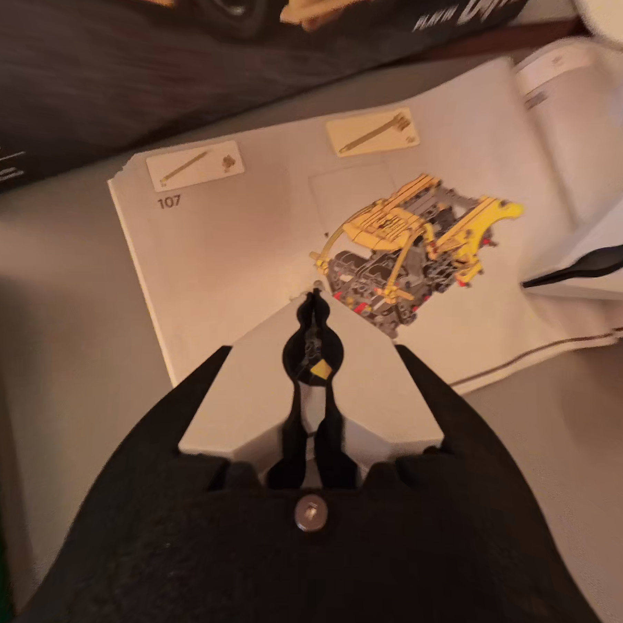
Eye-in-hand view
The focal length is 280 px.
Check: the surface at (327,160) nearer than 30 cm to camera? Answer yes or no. yes
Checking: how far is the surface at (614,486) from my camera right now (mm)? roughly 171 mm
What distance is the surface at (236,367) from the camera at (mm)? roughly 87 mm
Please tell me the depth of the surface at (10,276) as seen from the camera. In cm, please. roughly 15.7 cm
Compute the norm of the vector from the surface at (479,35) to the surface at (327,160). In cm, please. roughly 15.9 cm
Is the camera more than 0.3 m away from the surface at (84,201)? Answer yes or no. no
